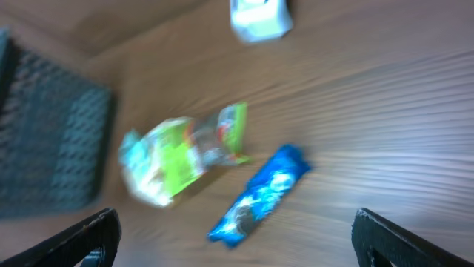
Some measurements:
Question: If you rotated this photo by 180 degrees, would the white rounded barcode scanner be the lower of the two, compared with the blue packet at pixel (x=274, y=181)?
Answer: Yes.

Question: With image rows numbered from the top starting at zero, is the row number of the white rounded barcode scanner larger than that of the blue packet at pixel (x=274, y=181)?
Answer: No.

